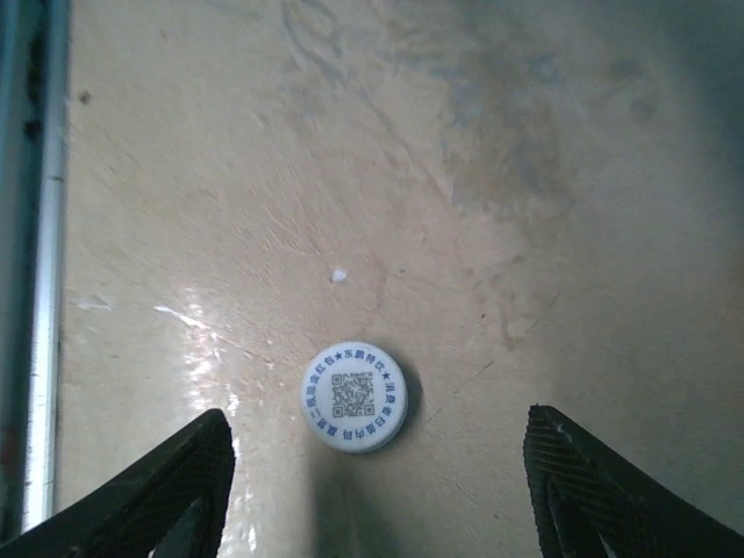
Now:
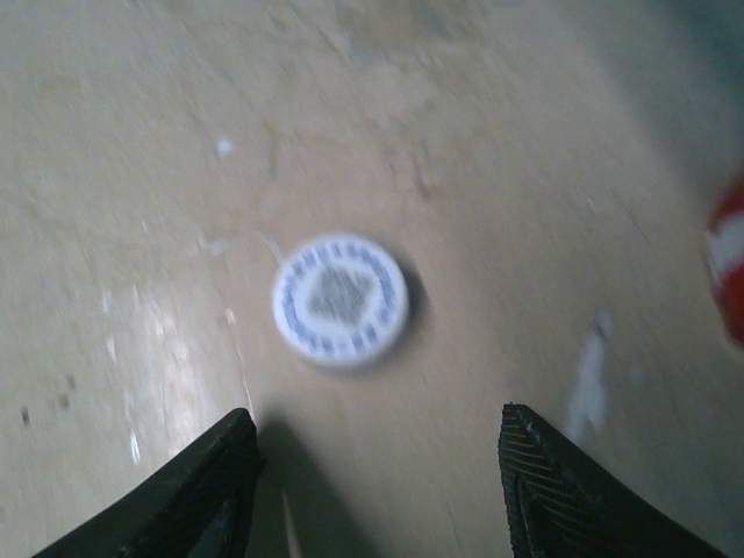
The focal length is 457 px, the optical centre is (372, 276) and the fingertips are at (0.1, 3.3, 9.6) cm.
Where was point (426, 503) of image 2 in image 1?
out of view
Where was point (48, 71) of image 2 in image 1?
[192, 182]
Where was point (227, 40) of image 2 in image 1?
[346, 171]
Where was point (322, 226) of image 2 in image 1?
[418, 360]
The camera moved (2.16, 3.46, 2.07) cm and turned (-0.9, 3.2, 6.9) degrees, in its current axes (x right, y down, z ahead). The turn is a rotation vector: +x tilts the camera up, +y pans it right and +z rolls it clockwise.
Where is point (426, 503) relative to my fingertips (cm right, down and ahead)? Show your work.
In image 1: out of view, so can't triangulate
Depth ≈ 9.4 cm
Right of the camera = (x − centre x) × depth ÷ focal length = (426 − 372) × 9.4 ÷ 457 = 1.1 cm
Down from the camera = (y − centre y) × depth ÷ focal length = (503 − 276) × 9.4 ÷ 457 = 4.7 cm
From the fingertips = (right, down, depth) − fingertips = (1.1, 4.7, 9.4) − (0.1, 3.3, 9.6) = (1.0, 1.4, -0.2) cm
Is that point where the fingertips would close? maybe
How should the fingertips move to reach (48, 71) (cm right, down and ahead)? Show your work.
In image 1: (192, 182)
Lens distortion: small
Without the rotation = (192, 182) rotated by (0.9, -3.2, -6.9) degrees = (150, 197)
Parallax in y = 197 − 71 = 126 px
Pixels from centre = 197 − 276 = -79 px
Depth = (focal length × move down − pixels from centre × move ahead) ÷ parallax = (457 × 3.46 − (-79) × 2.07) ÷ 126 = (1581.22 − (-163.53)) ÷ 126 = 1744.75 ÷ 126 = 13.8 cm
Right of the camera ≈ -9.9 cm
Down from the camera ≈ -6.3 cm
From the fingertips = (right, down, depth) − fingertips = (-9.9, -6.3, 13.8) − (0.1, 3.3, 9.6) = (-10.0, -9.6, 4.2) cm
Is that point where the fingertips would close? no
